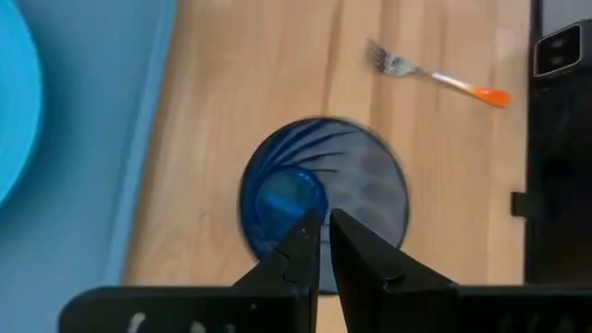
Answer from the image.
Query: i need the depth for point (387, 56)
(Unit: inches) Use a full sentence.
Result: Looking through the camera, point (387, 56) is about 11.6 inches away.
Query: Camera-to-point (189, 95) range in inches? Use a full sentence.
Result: The distance from the camera to point (189, 95) comes out to 9.9 inches.
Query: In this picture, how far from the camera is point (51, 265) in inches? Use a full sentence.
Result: In this image, the depth of point (51, 265) is roughly 8.6 inches.
